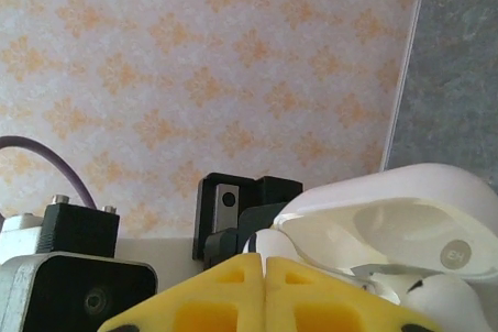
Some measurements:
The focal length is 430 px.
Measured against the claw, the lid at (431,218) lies right.
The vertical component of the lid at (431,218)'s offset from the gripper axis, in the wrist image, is 22 millimeters up.
